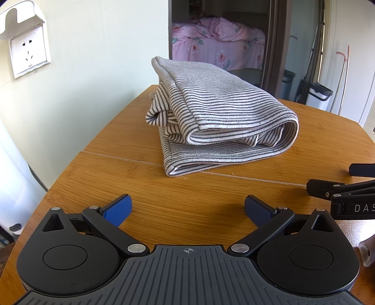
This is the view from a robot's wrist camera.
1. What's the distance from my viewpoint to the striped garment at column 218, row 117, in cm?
16.2 cm
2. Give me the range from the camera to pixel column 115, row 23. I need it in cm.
29.7 cm
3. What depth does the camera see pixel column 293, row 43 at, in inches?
49.1 in
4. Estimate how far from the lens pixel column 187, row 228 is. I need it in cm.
14.3 cm
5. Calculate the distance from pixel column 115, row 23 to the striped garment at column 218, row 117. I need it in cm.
36.1 cm
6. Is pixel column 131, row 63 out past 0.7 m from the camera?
no
